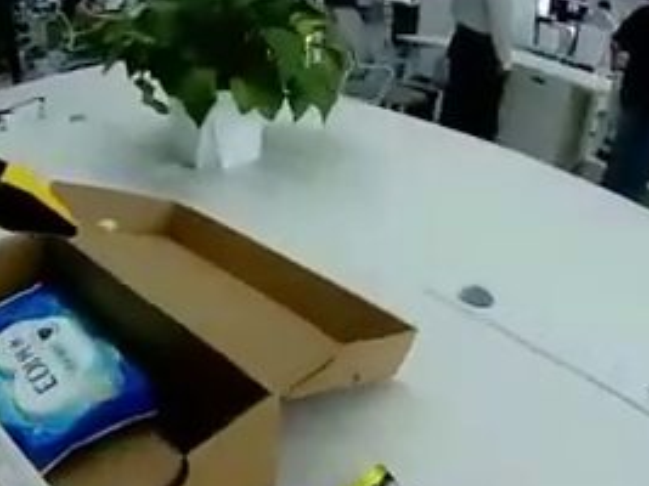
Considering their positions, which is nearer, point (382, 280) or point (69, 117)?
point (382, 280)

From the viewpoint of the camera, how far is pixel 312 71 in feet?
2.277

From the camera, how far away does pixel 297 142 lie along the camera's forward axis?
3.017 feet

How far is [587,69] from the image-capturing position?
4.516 m

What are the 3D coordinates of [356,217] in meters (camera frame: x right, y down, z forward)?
(0.040, -0.033, 0.655)

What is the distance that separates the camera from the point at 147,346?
1.091ft

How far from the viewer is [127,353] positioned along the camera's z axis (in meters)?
0.347

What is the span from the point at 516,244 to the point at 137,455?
1.723ft

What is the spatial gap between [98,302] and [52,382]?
0.074 meters

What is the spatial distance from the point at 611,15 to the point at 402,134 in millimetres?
5372

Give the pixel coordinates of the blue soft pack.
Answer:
(49, 373)

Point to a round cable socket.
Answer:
[475, 295]

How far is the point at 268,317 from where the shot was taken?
40.9 cm

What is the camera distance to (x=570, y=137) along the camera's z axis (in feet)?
9.632

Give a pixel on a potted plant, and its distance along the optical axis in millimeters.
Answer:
[219, 52], 647 millimeters

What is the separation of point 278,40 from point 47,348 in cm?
47.0

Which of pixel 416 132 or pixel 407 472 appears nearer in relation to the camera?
pixel 407 472

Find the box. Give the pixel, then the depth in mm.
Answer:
(183, 477), 213 mm

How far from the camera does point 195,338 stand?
29.2cm

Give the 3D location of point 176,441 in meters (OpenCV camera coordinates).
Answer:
(-0.101, 0.134, 0.321)

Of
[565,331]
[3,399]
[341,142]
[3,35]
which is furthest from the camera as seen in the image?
[3,35]
